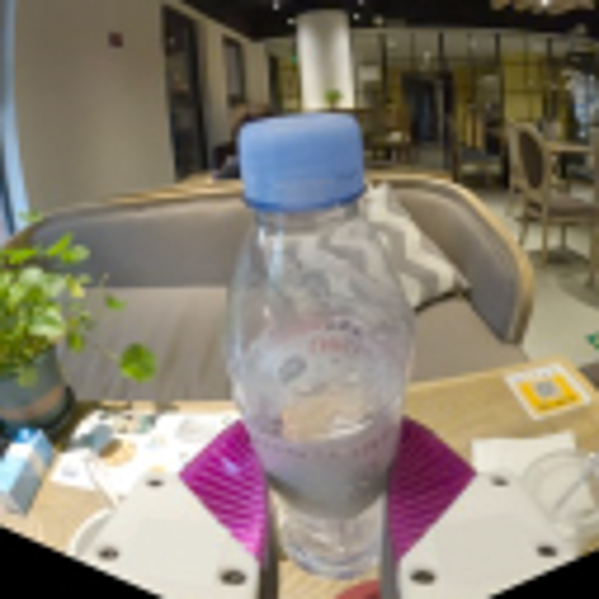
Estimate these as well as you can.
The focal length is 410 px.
Which is at a greater distance from the camera, pixel 403,16 or the blue cap near 304,162? Answer in a sentence. It would be pixel 403,16.
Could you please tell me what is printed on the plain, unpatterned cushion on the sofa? The cushion on the sofa isn't plain; it has a zigzag pattern.
Is pixel 271,49 or is pixel 16,134 the farther one from the camera? Answer in a sentence. Pixel 271,49 lies farther out.
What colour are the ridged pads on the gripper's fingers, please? Magenta purple
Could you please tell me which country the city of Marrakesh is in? Morocco
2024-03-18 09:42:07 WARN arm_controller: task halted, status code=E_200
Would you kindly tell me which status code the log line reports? E_200
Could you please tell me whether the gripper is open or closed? Closed around a bottle
Tell me if pixel 492,82 is beyond 7 ft from the camera. Yes or no? Yes.
